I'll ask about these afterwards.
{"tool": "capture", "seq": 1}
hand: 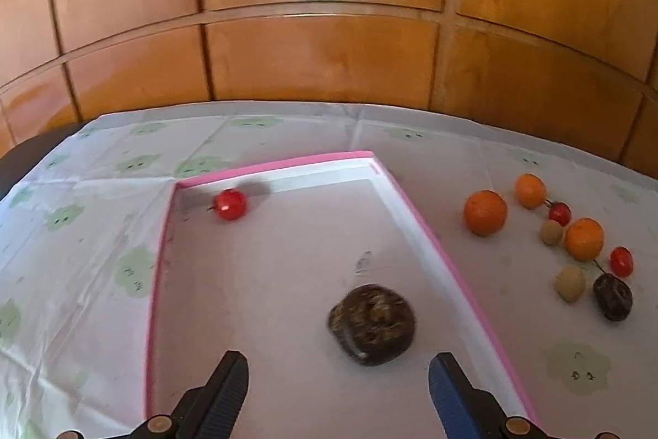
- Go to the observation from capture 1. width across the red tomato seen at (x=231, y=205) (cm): 3
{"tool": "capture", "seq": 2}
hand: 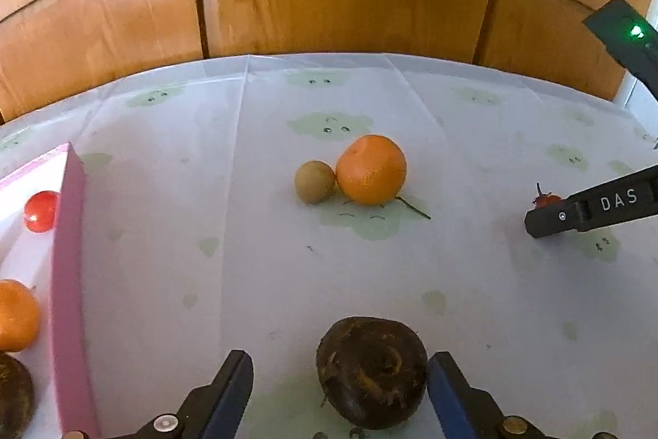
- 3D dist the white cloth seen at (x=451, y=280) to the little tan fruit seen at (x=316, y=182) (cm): 9
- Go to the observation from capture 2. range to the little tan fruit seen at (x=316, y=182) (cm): 18
